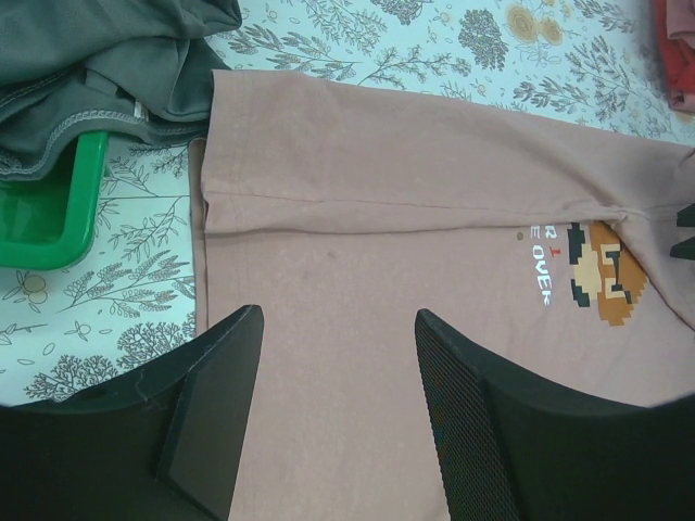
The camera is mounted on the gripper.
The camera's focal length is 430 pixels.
Question: How far to go forward till I'm level with the cloth at <355, 206> in inches?
Answer: about 6.1 inches

Question: How far to go forward till I'm level with the green tray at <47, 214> in inches?
Answer: about 3.6 inches

Question: With respect to the gripper, is the cloth at <355, 206> located on the left or on the right?
Answer: right

